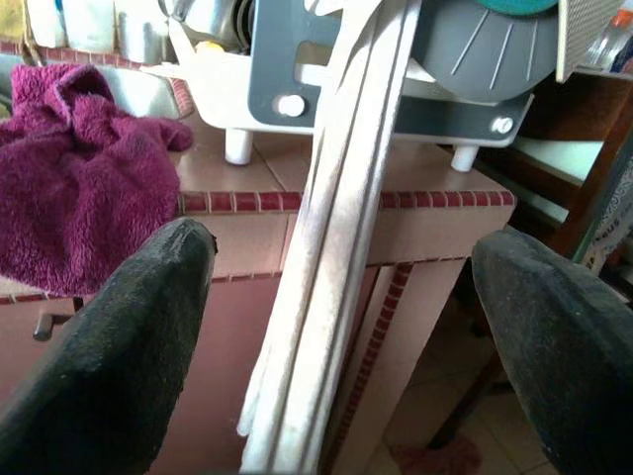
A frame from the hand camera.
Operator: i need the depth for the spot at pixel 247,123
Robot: About 31.4 centimeters from the camera.
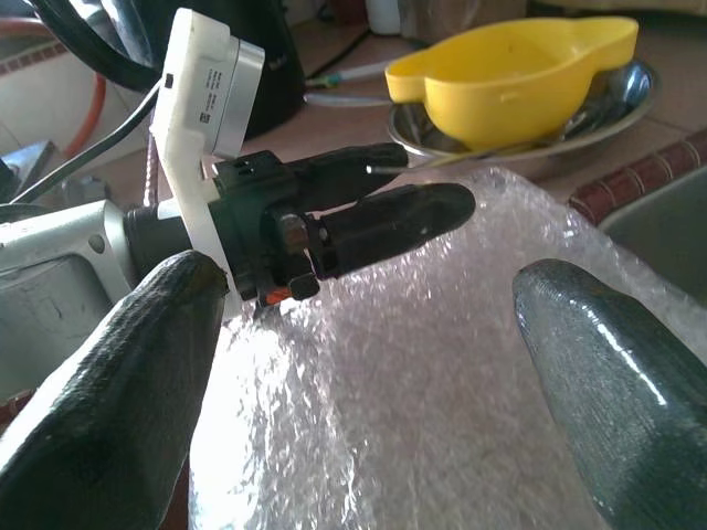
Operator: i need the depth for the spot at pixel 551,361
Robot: About 8.3 centimeters from the camera.
